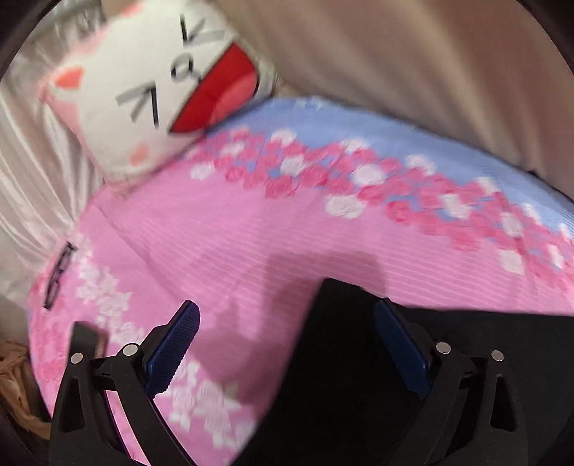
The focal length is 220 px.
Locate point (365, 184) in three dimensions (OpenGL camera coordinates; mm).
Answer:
(88, 63, -237)

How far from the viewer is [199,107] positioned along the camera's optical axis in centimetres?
28.7

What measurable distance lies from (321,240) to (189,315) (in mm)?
138

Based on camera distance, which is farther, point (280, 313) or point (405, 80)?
point (405, 80)

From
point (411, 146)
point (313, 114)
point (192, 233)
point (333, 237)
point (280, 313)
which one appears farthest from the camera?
point (313, 114)

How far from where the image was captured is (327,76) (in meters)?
0.285

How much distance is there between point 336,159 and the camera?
0.269 metres

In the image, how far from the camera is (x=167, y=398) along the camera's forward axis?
0.438 ft

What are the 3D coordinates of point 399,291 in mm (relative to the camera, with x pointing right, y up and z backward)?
(93, -43, -165)

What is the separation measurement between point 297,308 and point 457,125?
33.9 centimetres

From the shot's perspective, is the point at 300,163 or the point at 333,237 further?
the point at 300,163

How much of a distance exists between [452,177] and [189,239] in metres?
0.334

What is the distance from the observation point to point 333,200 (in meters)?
0.230

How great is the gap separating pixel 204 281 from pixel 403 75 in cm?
35.9

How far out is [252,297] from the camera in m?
0.181

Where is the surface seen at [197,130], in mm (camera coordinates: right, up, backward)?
(-151, 184, -320)

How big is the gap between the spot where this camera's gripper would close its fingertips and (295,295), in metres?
0.049

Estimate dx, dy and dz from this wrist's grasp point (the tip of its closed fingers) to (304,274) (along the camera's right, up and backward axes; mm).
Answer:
(15, 5, -57)

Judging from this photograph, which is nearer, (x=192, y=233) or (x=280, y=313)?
(x=280, y=313)

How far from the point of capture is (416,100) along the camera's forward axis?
237 mm

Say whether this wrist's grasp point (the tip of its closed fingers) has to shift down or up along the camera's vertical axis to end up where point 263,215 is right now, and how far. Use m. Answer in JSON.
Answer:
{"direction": "up", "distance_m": 0.060}

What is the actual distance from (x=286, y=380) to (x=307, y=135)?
312 millimetres

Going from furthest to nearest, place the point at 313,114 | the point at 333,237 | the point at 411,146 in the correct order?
1. the point at 313,114
2. the point at 411,146
3. the point at 333,237

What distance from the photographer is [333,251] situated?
0.196m

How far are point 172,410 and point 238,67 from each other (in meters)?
0.459

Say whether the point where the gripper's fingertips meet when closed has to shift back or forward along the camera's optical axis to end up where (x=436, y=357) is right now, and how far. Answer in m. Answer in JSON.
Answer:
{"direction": "back", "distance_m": 0.071}

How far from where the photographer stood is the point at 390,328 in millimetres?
92
